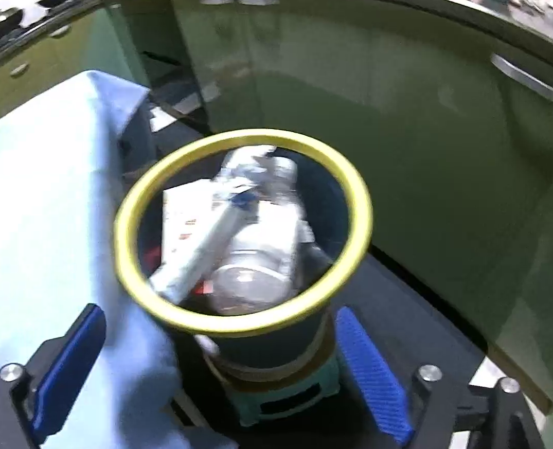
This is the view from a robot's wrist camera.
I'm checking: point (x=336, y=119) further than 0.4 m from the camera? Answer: yes
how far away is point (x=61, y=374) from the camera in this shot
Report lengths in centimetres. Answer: Seen from the camera, point (x=61, y=374) lies at a depth of 6.5 cm.
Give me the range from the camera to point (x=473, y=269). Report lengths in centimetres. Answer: From where the picture was taken, point (x=473, y=269) is about 67.0 cm away.
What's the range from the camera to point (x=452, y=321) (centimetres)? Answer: Seen from the camera, point (x=452, y=321) lies at a depth of 86.1 cm.
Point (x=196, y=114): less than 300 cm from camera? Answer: yes
